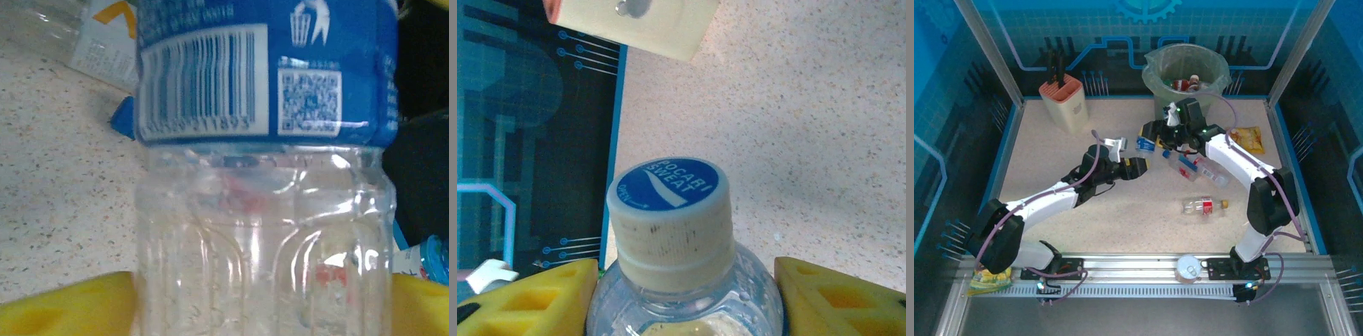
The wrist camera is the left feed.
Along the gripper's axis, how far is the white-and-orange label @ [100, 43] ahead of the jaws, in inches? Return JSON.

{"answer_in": 7.3}

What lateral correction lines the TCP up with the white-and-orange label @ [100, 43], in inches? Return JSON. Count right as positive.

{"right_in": -4.6}

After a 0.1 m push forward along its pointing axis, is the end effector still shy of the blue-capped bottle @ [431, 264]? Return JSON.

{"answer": true}

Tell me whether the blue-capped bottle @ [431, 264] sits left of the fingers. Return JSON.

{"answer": false}

